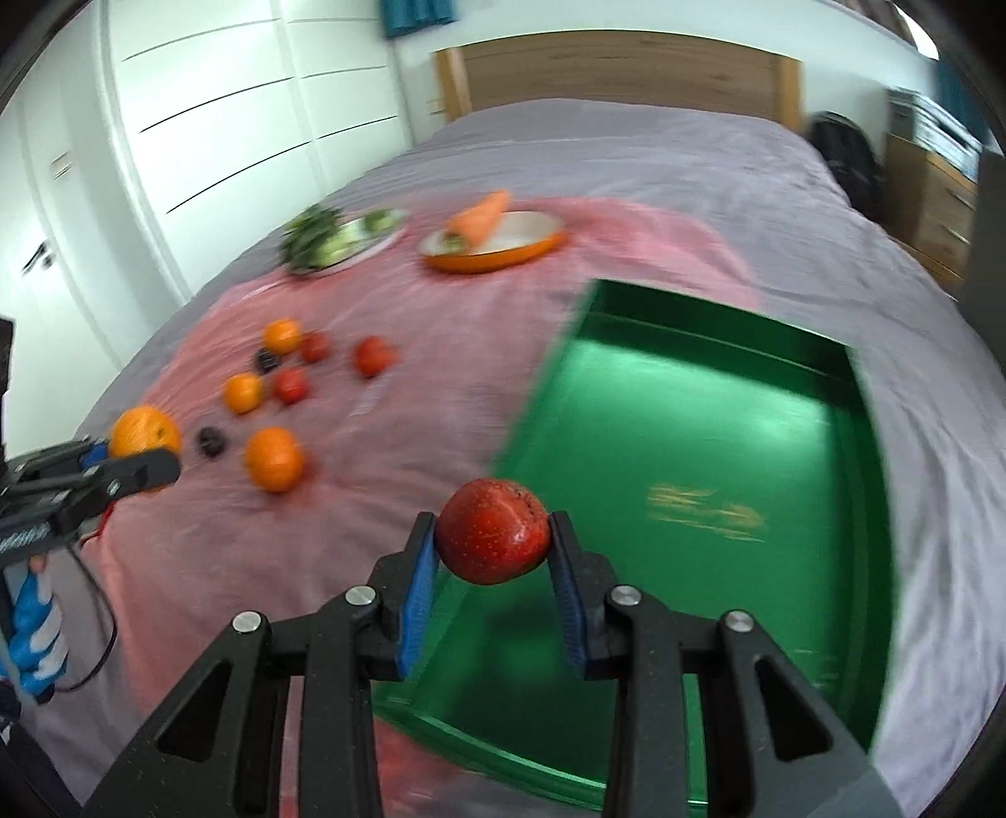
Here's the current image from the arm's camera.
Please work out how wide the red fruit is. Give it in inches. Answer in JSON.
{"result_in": 1.2}
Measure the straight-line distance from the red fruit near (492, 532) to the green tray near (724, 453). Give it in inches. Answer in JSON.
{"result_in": 6.4}
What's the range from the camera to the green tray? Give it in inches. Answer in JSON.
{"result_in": 7.5}
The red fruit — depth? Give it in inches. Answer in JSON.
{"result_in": 3.8}
